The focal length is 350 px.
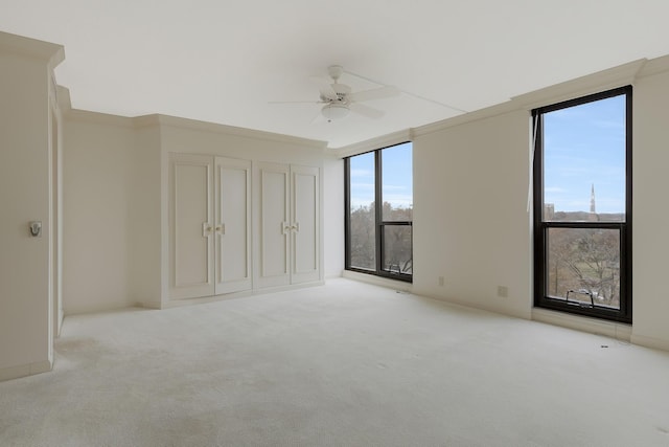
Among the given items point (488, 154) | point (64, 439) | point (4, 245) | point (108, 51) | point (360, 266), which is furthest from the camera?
point (360, 266)

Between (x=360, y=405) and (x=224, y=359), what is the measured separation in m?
1.22

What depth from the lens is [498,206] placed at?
410cm

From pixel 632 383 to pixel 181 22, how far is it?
3916 mm

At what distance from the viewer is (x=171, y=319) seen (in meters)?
3.87

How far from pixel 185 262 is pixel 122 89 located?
210cm

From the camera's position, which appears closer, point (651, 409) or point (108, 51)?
point (651, 409)

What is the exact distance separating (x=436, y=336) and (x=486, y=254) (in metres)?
1.47

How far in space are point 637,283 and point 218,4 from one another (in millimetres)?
3963

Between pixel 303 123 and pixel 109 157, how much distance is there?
251 centimetres

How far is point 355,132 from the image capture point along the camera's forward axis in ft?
18.2

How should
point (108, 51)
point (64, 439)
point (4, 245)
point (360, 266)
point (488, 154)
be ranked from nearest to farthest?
point (64, 439) → point (4, 245) → point (108, 51) → point (488, 154) → point (360, 266)

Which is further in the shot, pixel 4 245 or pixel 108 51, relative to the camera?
pixel 108 51

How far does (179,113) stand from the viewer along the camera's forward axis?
4.55 metres

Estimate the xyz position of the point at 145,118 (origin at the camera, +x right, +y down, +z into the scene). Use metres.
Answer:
(-2.35, -1.30, 4.38)

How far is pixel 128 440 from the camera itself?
1739 millimetres

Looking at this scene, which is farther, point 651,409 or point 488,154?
point 488,154

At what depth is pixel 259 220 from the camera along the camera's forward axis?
5.13m

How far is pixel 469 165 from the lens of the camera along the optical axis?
440 centimetres

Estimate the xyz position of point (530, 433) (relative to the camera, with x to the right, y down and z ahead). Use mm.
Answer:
(988, 1060, 1772)

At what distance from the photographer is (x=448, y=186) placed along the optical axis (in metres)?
4.66

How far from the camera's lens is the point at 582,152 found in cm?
351

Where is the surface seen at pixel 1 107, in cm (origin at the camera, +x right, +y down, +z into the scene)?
(-223, -78, 235)
